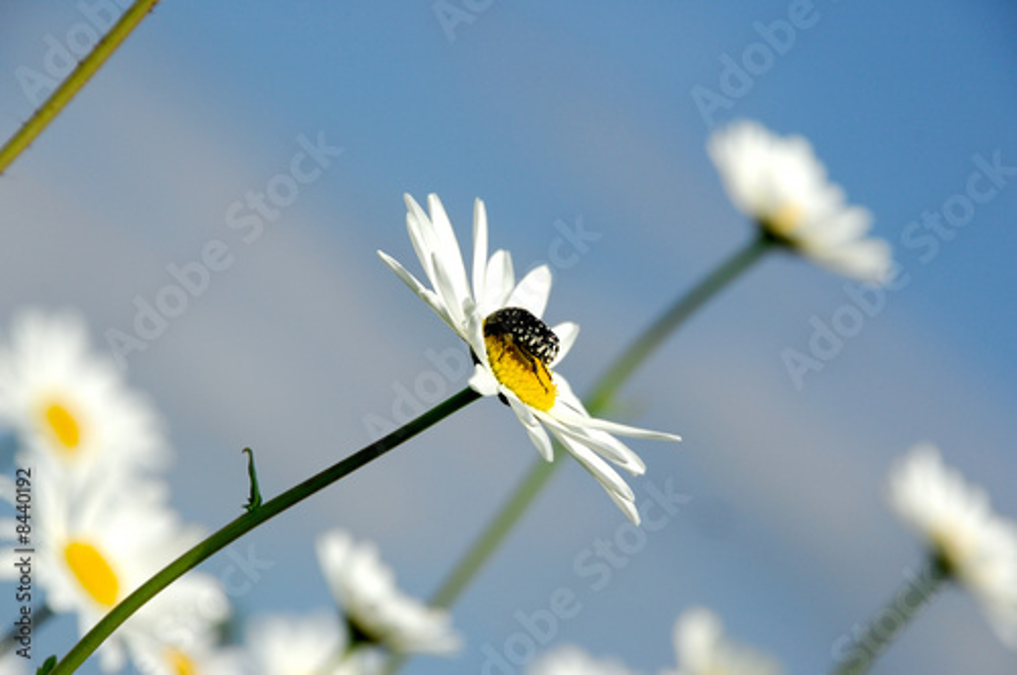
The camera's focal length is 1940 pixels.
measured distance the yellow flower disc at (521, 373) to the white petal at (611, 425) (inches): 0.8
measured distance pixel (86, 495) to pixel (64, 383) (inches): 5.3
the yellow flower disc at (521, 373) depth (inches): 10.8
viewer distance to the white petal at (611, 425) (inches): 10.2
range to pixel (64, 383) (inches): 15.2
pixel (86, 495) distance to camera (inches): 10.1
